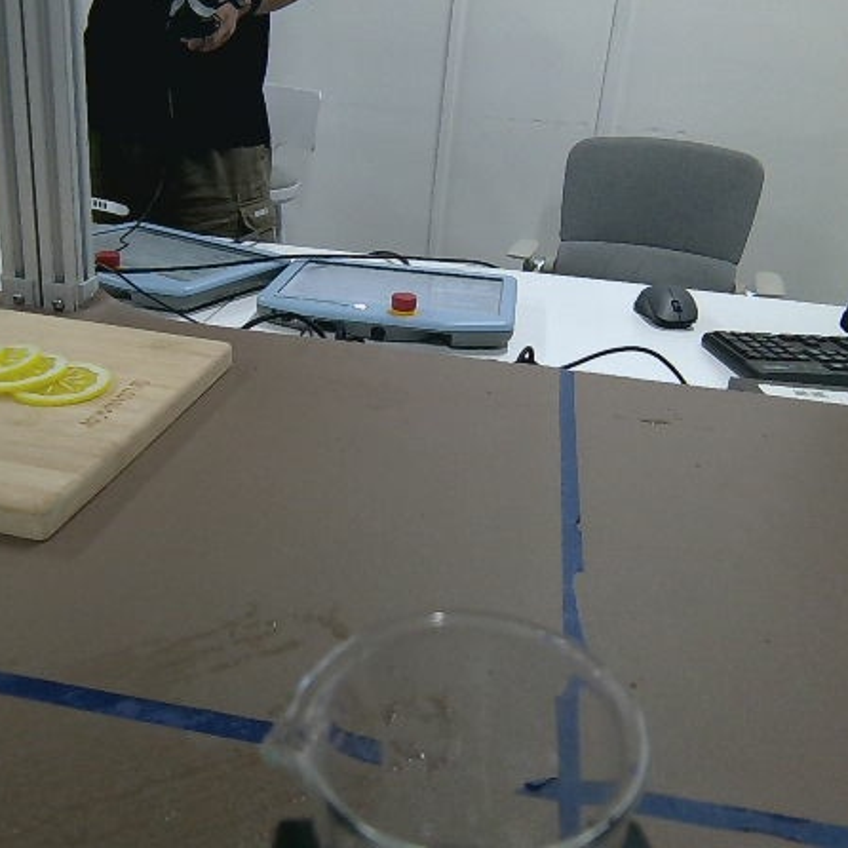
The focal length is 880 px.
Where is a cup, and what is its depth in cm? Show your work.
Location: (451, 729)
Edges: (270, 730), (645, 730)
Size in pixels = 645 - 270 = 375 px
Real size ≈ 13.1 cm
Distance from the camera = focal length · real size / size in pixels = 880 · 13.1 / 375 = 30.7 cm
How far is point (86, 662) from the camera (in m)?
0.33
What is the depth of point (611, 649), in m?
0.36
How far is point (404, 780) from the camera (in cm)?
27.9
